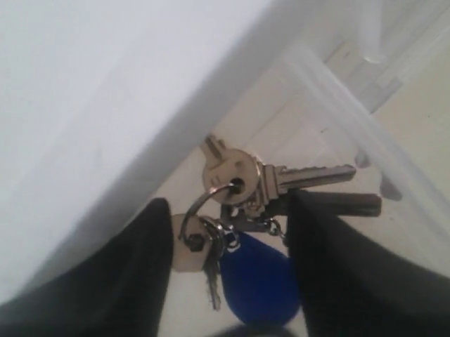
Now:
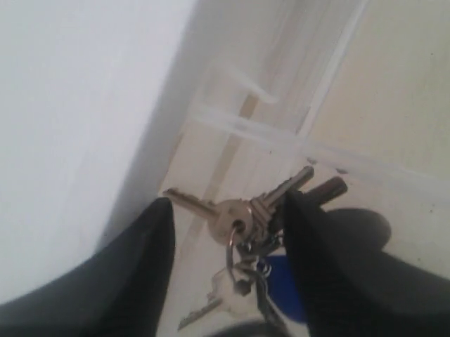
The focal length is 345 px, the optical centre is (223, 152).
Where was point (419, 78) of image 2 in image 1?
out of view
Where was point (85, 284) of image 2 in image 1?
on the gripper
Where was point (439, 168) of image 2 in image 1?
out of view
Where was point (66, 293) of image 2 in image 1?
on the gripper
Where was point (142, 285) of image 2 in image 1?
on the gripper
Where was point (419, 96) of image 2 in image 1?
out of view
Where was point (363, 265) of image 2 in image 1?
on the gripper
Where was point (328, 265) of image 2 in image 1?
on the gripper
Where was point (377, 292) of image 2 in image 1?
on the gripper
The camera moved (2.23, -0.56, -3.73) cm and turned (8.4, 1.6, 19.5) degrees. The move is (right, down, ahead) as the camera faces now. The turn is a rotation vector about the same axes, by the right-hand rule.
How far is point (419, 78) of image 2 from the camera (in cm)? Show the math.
Match in image 1: out of view, so can't triangulate
Depth by eye ~ 29.8 cm
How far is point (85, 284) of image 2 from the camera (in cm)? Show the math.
Match in image 1: it moves with the camera, so can't triangulate
Depth by eye ~ 6.9 cm
